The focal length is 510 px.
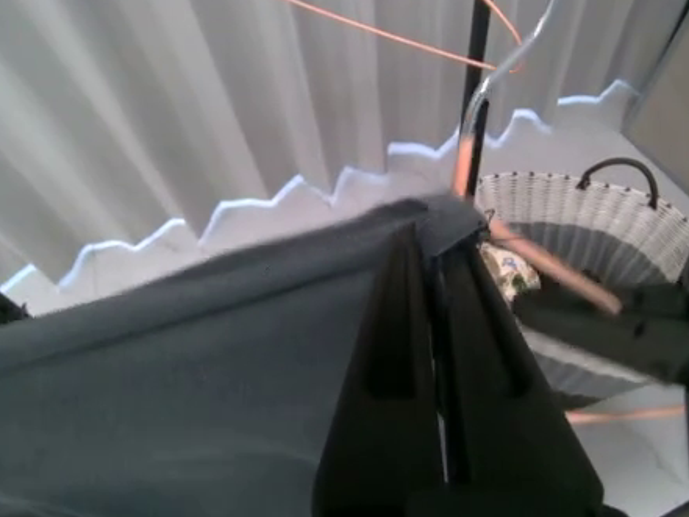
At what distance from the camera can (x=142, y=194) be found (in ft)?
4.761

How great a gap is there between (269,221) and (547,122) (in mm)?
1001

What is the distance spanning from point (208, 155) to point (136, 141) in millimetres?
198

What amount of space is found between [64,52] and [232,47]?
0.339 metres

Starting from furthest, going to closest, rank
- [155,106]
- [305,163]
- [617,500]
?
[305,163] → [155,106] → [617,500]

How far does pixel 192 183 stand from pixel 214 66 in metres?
0.385

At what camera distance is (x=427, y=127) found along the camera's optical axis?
156.6 cm

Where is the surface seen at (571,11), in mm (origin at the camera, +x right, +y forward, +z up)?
(639, 1375, 698)

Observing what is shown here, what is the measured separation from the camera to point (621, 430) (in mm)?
1139

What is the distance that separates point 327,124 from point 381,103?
16.3 centimetres

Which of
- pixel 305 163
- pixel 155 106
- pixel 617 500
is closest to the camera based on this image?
pixel 617 500

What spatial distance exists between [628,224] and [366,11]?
2.492 feet

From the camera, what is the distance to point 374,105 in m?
1.389

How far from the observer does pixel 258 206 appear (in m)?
1.580

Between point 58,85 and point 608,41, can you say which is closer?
point 58,85

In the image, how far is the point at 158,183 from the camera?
140.5 cm

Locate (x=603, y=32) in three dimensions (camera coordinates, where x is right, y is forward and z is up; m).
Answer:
(0.801, 1.498, 0.701)

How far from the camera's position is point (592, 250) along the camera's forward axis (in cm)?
111.5

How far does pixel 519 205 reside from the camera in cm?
104.5

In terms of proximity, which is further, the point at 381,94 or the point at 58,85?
the point at 381,94

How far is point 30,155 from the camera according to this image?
1.250 m

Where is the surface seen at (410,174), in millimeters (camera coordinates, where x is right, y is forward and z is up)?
(212, 1612, 269)

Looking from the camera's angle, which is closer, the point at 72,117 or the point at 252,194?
the point at 72,117
